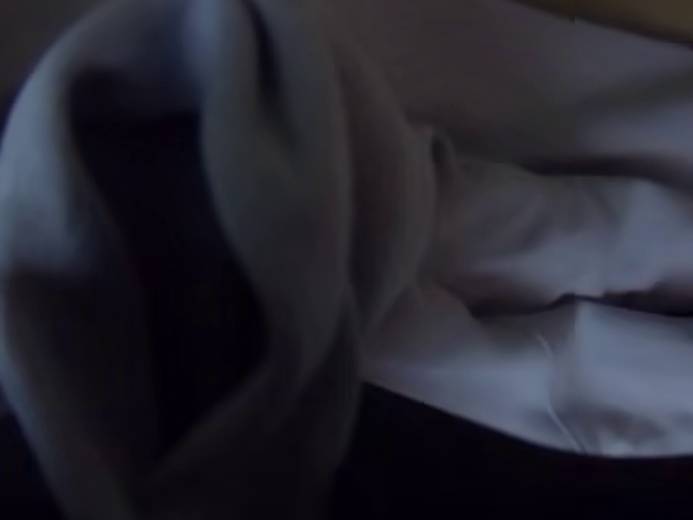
Taking depth into account, what's the distance between the spot at (479, 45) and the spot at (645, 10)? Answer in a sentence. -> The distance is about 0.113 meters.
Taking depth into account, what's the distance between the spot at (524, 29) and the spot at (466, 51)? Answer in a sentence. -> The distance is about 0.021 meters.
Taking depth into account, what's the distance between the spot at (678, 30) and the spot at (568, 34)? Answer in a sentence. -> The distance is about 0.095 meters.
Pick the nearer of the spot at (678, 30) and the spot at (568, 34). Tell me briefly. -> The spot at (568, 34), by the look of it.
What distance separates the spot at (466, 51) from the camera? Tell me briefly. -> 0.176 meters or so.
Does the spot at (645, 10) or the spot at (524, 29) sit farther from the camera? Answer in a sentence. -> That's the spot at (645, 10).
What depth would a depth sensor at the camera report for the spot at (500, 145)? Tell me briefly. -> About 0.181 meters.
What depth would a depth sensor at the camera report for the spot at (479, 45)? Answer in a sentence. -> The depth is 0.177 meters.
